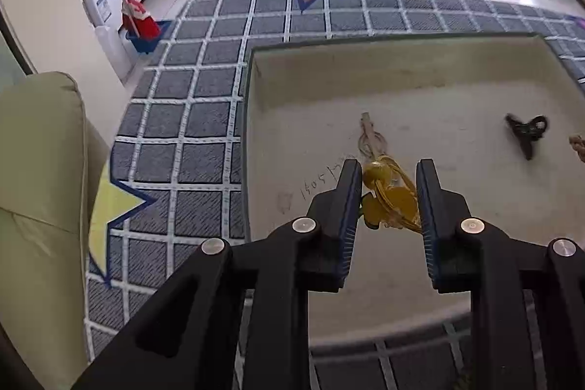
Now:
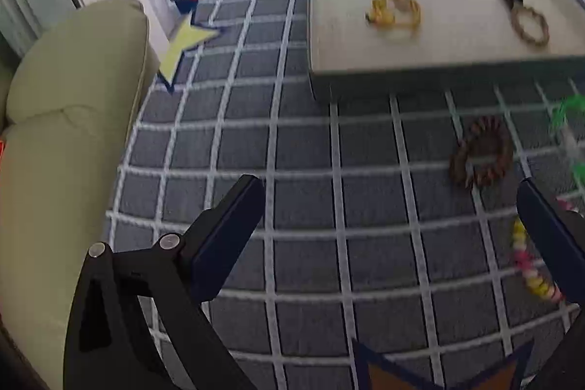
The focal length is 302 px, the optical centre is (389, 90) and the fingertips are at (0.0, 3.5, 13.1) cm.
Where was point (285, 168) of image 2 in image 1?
out of view
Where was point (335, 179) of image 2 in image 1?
out of view
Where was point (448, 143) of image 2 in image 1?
[443, 376]
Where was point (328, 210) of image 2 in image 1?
out of view
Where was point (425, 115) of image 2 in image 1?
[418, 345]
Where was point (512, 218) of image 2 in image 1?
out of view
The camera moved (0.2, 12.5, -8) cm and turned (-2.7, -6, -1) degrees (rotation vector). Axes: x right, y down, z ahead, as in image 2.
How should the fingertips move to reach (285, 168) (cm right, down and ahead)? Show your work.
Same point in image 1: out of view, so can't triangulate
Estimated depth: about 17.9 cm
Right of the camera: about -6.6 cm
Down from the camera: about 5.0 cm
From the fingertips = (right, down, depth) - fingertips = (-6.6, 5.0, 17.9) - (0.0, 3.5, 13.1) = (-6.6, 1.5, 4.8) cm
Would the fingertips close on that exact spot? no
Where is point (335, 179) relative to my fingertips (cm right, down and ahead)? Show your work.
Same point in image 1: out of view, so can't triangulate
Estimated depth: about 17.9 cm
Right of the camera: about -3.3 cm
Down from the camera: about 5.5 cm
From the fingertips = (right, down, depth) - fingertips = (-3.3, 5.5, 17.9) - (0.0, 3.5, 13.1) = (-3.3, 2.0, 4.8) cm
Would the fingertips close on that exact spot? no
